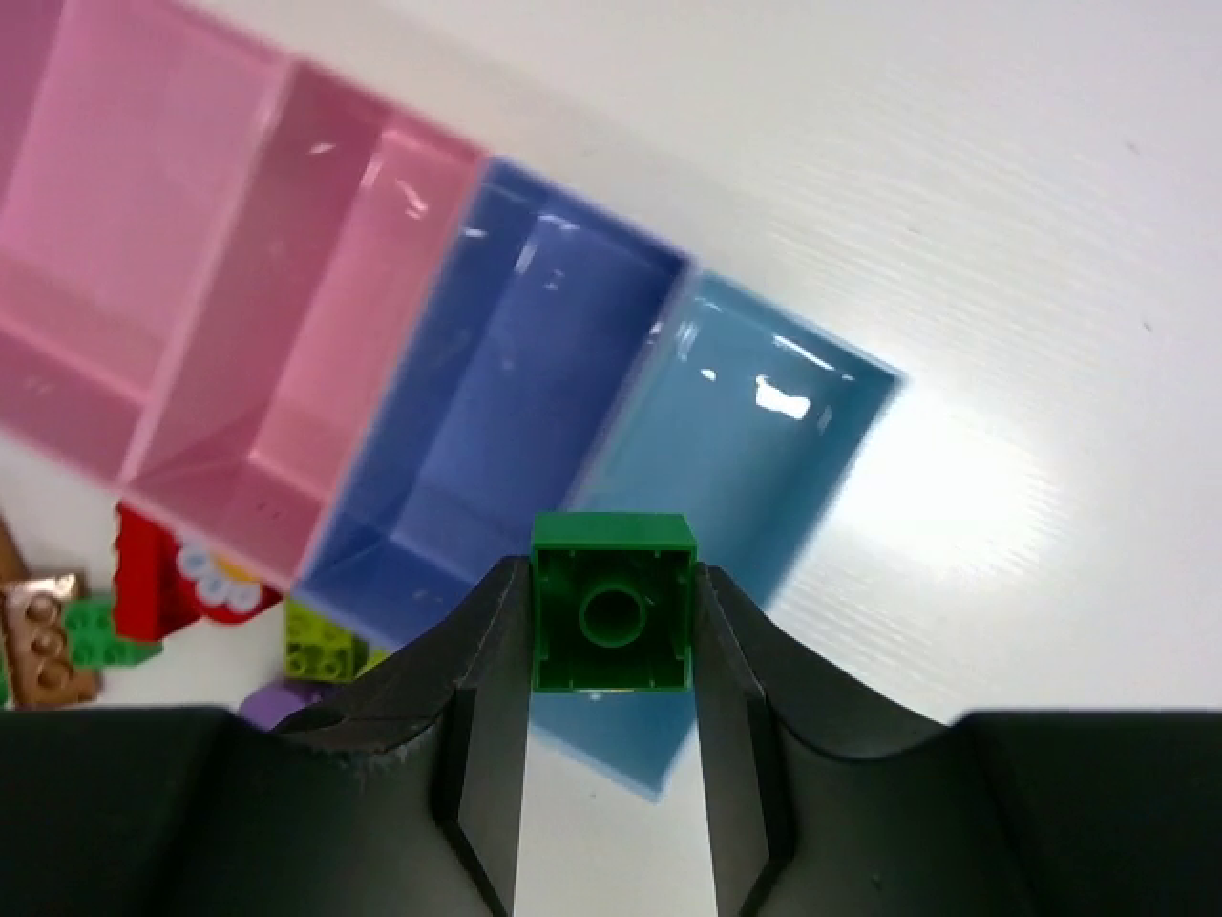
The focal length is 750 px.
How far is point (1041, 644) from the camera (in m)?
0.309
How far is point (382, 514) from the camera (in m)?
0.308
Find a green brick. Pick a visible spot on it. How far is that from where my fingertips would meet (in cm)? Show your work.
Where the fingertips would meet: at (610, 577), depth ≈ 14.9 cm
Green brick: at (613, 572), depth ≈ 14.0 cm
Forward = object depth − fingertip depth = 14.0 − 14.9 = -0.9 cm
Right of the fingertips ≈ 0.1 cm
Down from the fingertips ≈ -0.2 cm
Straight-line distance = √(forward² + right² + down²) = √((-0.9)² + 0.1² + (-0.2)²) = 0.9 cm
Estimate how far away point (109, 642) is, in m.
0.338
